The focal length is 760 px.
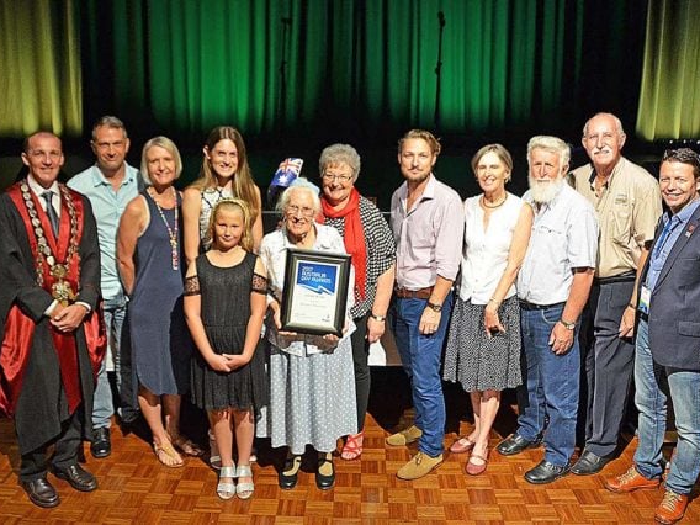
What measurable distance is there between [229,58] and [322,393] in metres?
6.85

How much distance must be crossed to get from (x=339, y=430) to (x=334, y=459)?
0.42 m

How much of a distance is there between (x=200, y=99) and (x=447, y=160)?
3069mm

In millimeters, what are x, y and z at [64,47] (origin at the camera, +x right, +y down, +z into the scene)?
(-3161, -2383, 8387)

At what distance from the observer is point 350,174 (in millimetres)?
3086

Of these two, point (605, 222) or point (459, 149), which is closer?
point (605, 222)

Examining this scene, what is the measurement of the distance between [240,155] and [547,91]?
684cm

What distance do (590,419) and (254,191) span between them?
1.84m

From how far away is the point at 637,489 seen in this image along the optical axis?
3.27 m

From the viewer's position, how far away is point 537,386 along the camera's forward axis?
11.4 ft

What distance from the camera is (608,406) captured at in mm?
3400

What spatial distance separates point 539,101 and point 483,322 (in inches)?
261

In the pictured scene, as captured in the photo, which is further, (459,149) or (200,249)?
(459,149)

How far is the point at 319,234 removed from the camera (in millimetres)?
3034

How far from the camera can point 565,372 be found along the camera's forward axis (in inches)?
129

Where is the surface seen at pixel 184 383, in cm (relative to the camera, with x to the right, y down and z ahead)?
(-72, 53, 331)

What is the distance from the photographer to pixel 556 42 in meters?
9.11

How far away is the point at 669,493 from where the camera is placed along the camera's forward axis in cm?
307

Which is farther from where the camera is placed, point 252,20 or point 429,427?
point 252,20

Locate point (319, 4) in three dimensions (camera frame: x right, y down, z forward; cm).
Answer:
(-35, -302, 889)

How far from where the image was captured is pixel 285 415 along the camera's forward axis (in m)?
3.16
